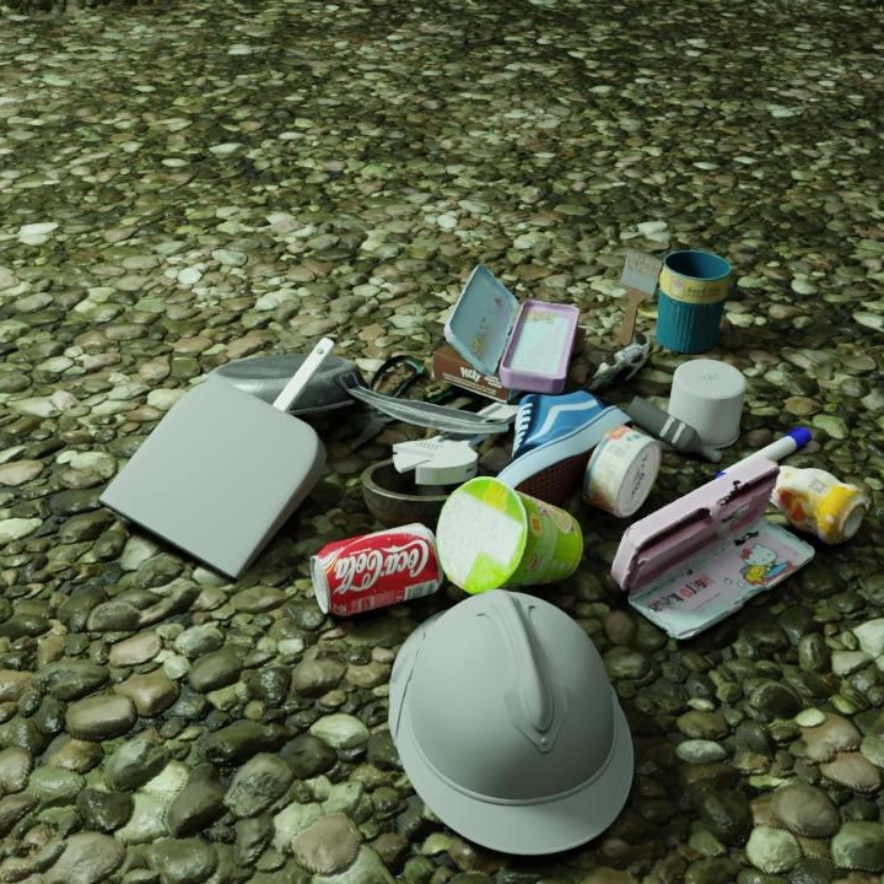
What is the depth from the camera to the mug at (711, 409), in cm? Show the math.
Edge pixels: (706, 359), (707, 446)
Real span parallel to the image plane ~ 9.8 cm
Span in pixels = sqrt((707 - 706)**2 + (446 - 359)**2) = 87 px
Focal length ~ 1130 px
Distance from the camera = focal length * real span / span in pixels = 1130 * 9.8 / 87 = 127.3 cm
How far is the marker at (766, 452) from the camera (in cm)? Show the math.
Edge pixels: (717, 478), (805, 427)
Real span parallel to the image plane ~ 10.9 cm
Span in pixels = sqrt((805 - 717)**2 + (478 - 427)**2) = 102 px
Distance from the camera = focal length * real span / span in pixels = 1130 * 10.9 / 102 = 120.8 cm
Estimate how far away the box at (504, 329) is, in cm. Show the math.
Edge pixels: (453, 309), (569, 360)
Real span parallel to the image plane ~ 14.5 cm
Span in pixels = sqrt((569 - 453)**2 + (360 - 309)**2) = 127 px
Distance from the camera = focal length * real span / span in pixels = 1130 * 14.5 / 127 = 129.0 cm
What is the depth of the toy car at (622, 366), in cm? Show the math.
Edge pixels: (588, 391), (648, 341)
Real span parallel to the image plane ~ 9.3 cm
Span in pixels = sqrt((648 - 588)**2 + (391 - 341)**2) = 78 px
Distance from the camera = focal length * real span / span in pixels = 1130 * 9.3 / 78 = 134.7 cm
